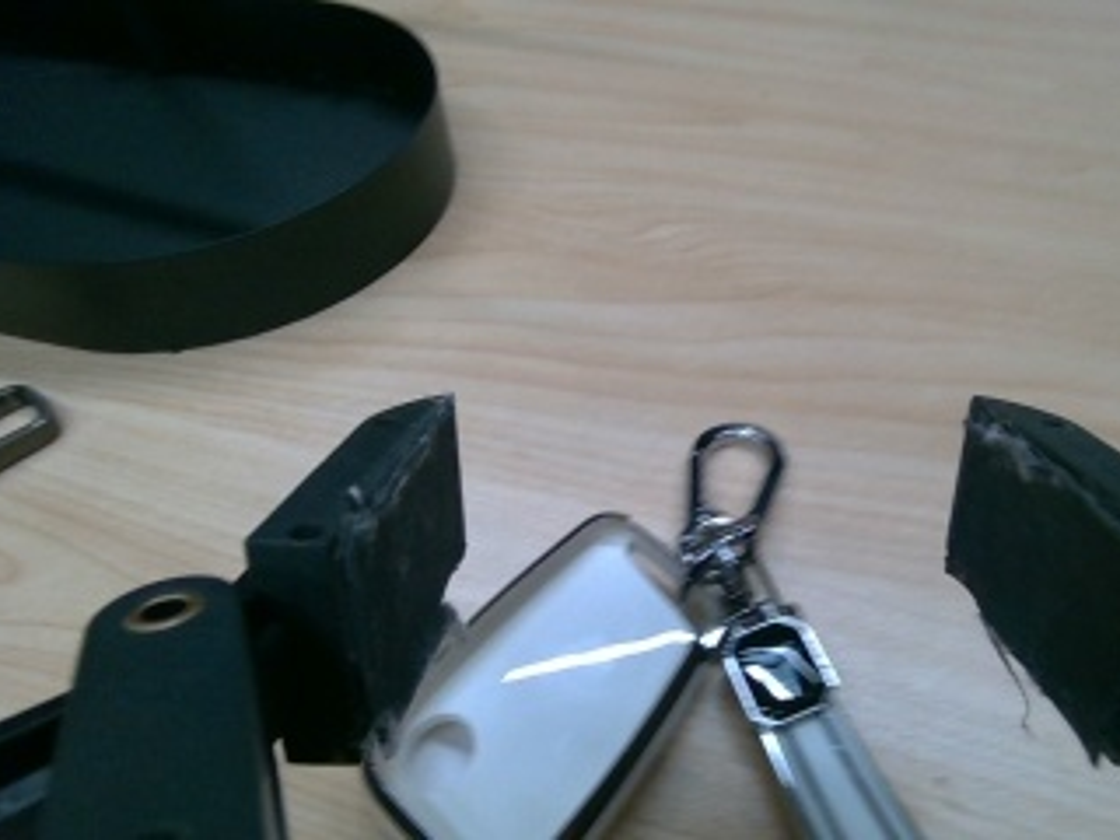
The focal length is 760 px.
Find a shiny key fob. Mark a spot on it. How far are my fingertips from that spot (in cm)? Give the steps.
Where the fingertips would meet: at (706, 463), depth ≈ 11.2 cm
Shiny key fob: at (505, 761), depth ≈ 12.7 cm
Forward = object depth − fingertip depth = 12.7 − 11.2 = 1.5 cm
Right of the fingertips ≈ -3.2 cm
Down from the fingertips ≈ 5.1 cm
Straight-line distance = √(forward² + right² + down²) = √(1.5² + (-3.2)² + 5.1²) = 6.2 cm
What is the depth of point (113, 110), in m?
0.29
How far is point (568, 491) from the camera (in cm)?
17.4
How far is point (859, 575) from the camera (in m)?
0.16
